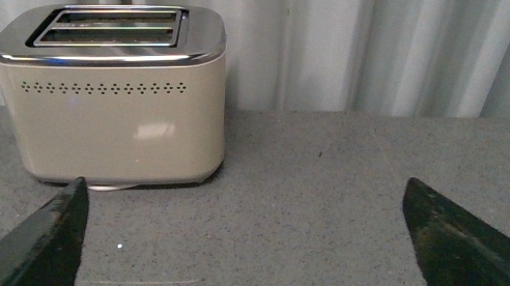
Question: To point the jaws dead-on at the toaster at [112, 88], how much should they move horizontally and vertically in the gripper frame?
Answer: 101 mm left and 132 mm down

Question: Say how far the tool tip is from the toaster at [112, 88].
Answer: 333 mm

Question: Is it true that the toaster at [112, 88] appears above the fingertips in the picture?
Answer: yes

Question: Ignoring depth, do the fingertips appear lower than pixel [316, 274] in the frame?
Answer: no

